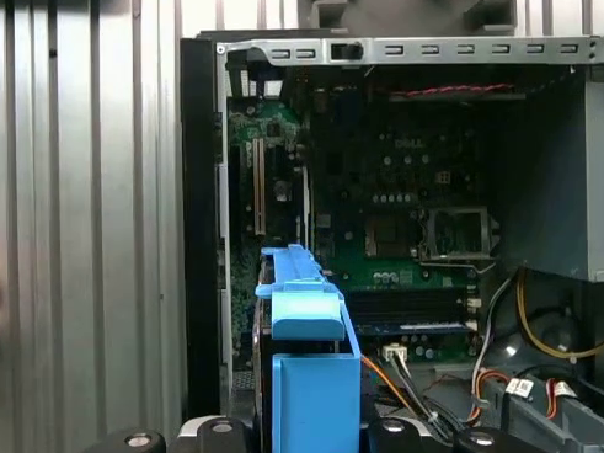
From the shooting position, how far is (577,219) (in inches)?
13.26

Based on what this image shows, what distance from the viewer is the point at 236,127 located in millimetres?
440

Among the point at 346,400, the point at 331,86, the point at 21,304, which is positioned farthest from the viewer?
the point at 21,304

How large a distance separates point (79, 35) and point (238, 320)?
0.308 meters

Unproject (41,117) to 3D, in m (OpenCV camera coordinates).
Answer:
(-0.248, -0.103, 0.442)

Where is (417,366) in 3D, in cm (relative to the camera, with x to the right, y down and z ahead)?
(10.8, 13.1, 47.3)

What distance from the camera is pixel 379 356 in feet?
1.459

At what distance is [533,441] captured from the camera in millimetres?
390

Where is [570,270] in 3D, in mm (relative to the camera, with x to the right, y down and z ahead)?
(183, 30, 347)

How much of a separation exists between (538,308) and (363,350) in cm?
18.0

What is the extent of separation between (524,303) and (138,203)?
15.02 inches

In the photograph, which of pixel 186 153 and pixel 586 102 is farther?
pixel 586 102

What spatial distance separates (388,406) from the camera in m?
0.422

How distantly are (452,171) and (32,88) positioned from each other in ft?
1.325

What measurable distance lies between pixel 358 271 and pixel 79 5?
365 mm

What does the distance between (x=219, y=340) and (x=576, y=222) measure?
0.813 feet

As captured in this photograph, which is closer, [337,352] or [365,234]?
[337,352]

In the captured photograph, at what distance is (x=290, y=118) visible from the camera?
1.456 feet

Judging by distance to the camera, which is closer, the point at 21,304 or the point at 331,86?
the point at 331,86

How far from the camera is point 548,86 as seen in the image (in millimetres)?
360

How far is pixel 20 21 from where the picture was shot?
0.435m

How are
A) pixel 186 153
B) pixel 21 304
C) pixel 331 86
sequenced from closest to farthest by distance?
pixel 186 153
pixel 331 86
pixel 21 304

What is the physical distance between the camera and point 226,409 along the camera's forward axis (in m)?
0.297
